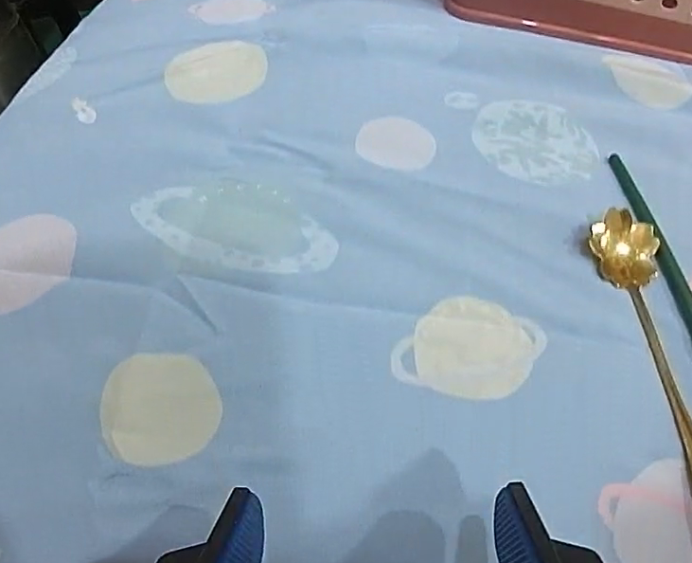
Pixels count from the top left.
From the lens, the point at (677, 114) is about 23.5 cm away.
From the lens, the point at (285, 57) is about 25.0 cm away.
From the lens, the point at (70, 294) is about 17.5 cm away.
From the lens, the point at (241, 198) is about 19.8 cm away.
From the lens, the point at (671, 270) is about 18.1 cm away.
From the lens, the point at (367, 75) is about 24.2 cm away.
